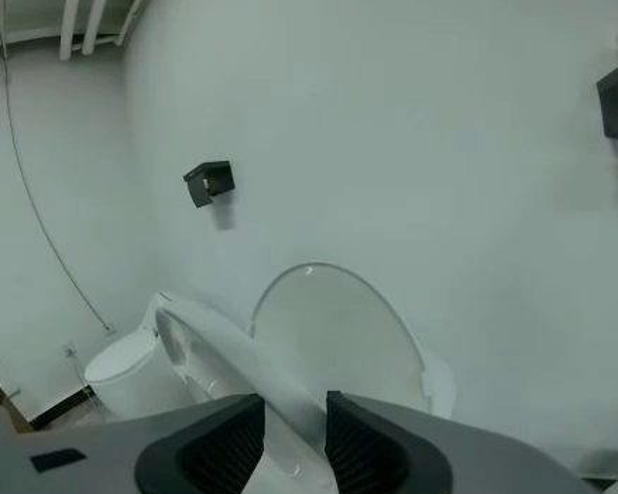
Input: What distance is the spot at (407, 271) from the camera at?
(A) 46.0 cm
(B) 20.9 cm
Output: (A)
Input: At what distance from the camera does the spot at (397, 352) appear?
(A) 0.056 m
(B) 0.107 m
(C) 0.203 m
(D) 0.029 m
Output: (C)
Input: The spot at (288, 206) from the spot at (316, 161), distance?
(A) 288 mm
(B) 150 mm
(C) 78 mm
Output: (B)
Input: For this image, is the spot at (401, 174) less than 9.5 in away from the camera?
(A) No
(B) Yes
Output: (A)
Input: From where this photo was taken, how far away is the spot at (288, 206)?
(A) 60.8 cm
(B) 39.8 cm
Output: (A)
